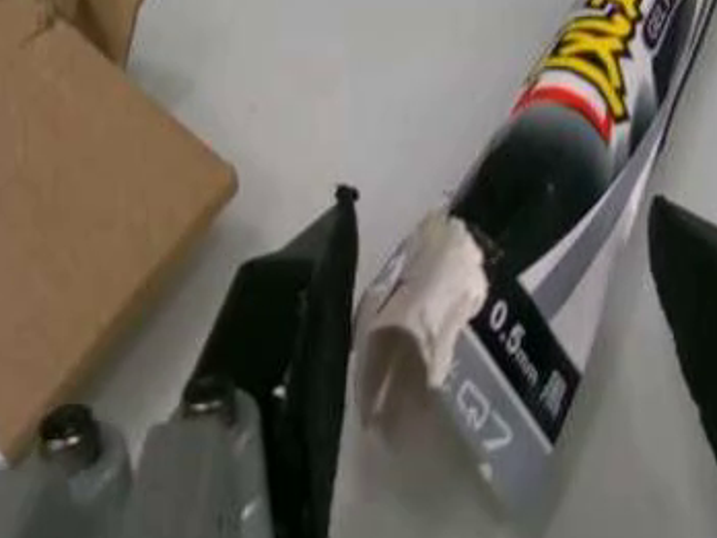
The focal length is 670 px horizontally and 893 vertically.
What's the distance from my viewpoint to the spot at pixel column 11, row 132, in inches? About 5.8 inches from the camera.
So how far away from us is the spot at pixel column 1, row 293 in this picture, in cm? It's roughly 13.4 centimetres from the lens.
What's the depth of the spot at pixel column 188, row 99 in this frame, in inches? About 7.9 inches.
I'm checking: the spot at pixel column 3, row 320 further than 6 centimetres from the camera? yes
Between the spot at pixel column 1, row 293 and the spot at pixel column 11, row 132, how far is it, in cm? My estimate is 2.9 centimetres.
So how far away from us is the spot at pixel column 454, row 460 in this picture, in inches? It's roughly 5.1 inches from the lens.
